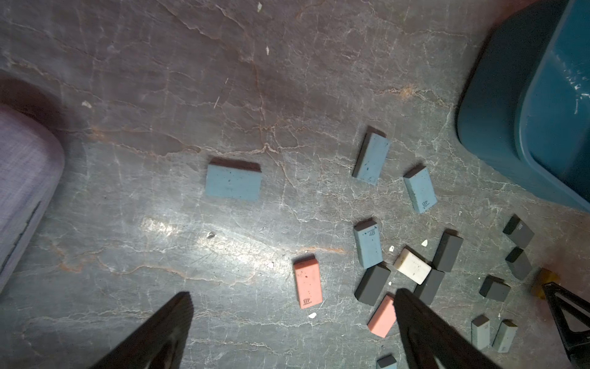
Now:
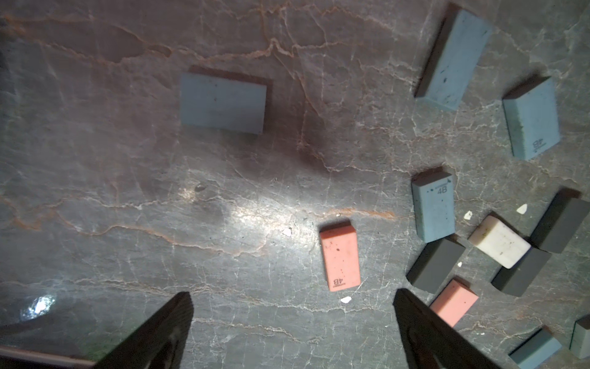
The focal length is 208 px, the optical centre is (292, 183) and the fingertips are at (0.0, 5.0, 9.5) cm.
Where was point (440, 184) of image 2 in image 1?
[370, 230]
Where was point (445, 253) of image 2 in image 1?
[378, 276]
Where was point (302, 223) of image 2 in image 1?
[281, 258]
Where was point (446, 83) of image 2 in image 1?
[368, 170]
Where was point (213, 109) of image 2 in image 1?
[227, 186]
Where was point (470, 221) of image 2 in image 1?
[393, 252]
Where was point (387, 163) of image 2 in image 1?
[338, 216]
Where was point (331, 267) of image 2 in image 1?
[301, 289]
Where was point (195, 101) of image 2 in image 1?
[216, 181]
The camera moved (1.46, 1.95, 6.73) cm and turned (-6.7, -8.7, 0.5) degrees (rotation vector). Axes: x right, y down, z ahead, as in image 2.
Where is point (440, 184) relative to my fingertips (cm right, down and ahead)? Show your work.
Match in image 1: (370, 230)
Lens distortion: small
With the camera's turn undone = (370, 230) rotated by (6.7, 8.7, -0.5) degrees = (407, 207)
Disparity in x = 407 - 440 = -33 px
Pixels from centre = 407 - 292 = 115 px
Depth = (focal length × move right - pixels from centre × move ahead) / disparity = (208 × 1.46 - 115 × 6.73) / (-33) = (303.68 - 773.95) / (-33) = -470.27 / (-33) = 14.3 cm
Right of the camera = (x - centre x) × depth / focal length = (440 - 292) × 14.3 / 208 = 10.2 cm
Down from the camera = (y - centre y) × depth / focal length = (184 - 183) × 14.3 / 208 = 0.1 cm
From the fingertips = (right, down, depth) - fingertips = (10.2, 0.1, 14.3) - (0.0, 5.0, 9.5) = (10.2, -4.9, 4.8) cm
Would closing now pinch that exact spot? no
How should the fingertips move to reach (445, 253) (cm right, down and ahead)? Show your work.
Match in image 1: (378, 276)
Lens distortion: small
With the camera's turn undone = (378, 276) rotated by (6.7, 8.7, -0.5) degrees = (413, 253)
Disparity in x = 413 - 445 = -32 px
Pixels from centre = 413 - 292 = 121 px
Depth = (focal length × move right - pixels from centre × move ahead) / disparity = (208 × 1.46 - 121 × 6.73) / (-32) = (303.68 - 814.33) / (-32) = -510.65 / (-32) = 16.0 cm
Right of the camera ≈ 11.8 cm
Down from the camera ≈ 5.1 cm
From the fingertips = (right, down, depth) - fingertips = (11.8, 5.1, 16.0) - (0.0, 5.0, 9.5) = (11.8, 0.1, 6.5) cm
Would closing now pinch that exact spot? no
